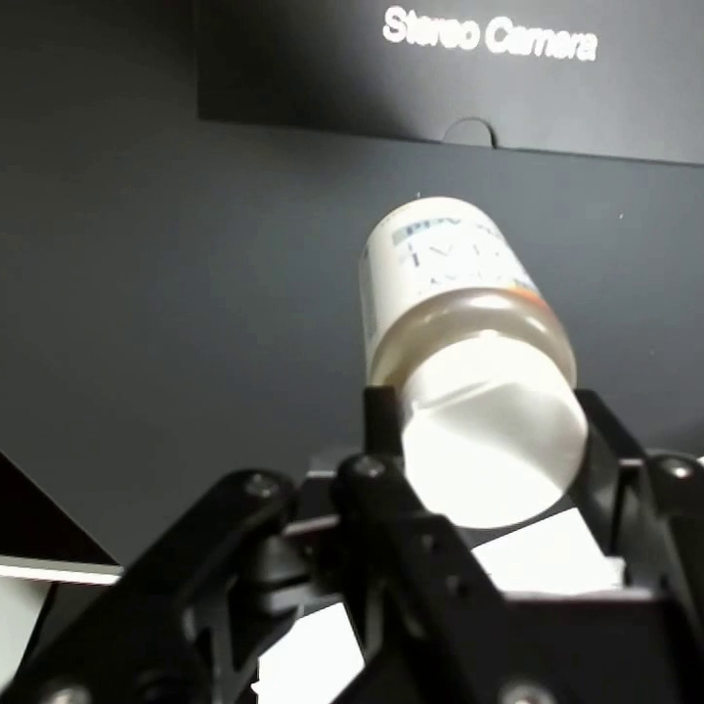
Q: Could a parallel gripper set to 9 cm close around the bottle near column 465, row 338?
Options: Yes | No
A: Yes
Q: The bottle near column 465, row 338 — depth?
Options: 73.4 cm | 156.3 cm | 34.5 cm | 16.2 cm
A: 16.2 cm
